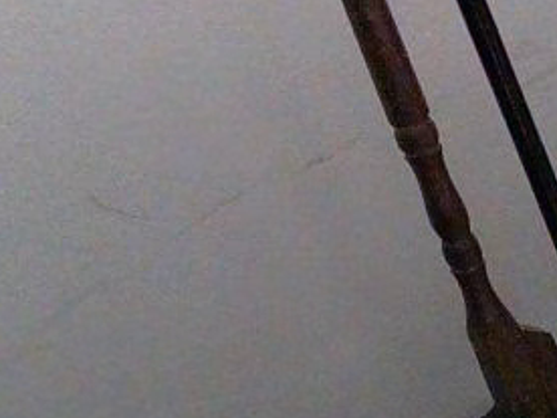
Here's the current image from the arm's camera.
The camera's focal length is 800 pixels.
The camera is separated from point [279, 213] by forty centimetres.
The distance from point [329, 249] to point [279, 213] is three centimetres.
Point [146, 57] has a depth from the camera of thirty-seven centimetres.
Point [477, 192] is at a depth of forty-two centimetres.
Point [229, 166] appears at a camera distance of thirty-nine centimetres.
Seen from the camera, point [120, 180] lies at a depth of thirty-eight centimetres.
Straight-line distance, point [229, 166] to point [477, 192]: fourteen centimetres.
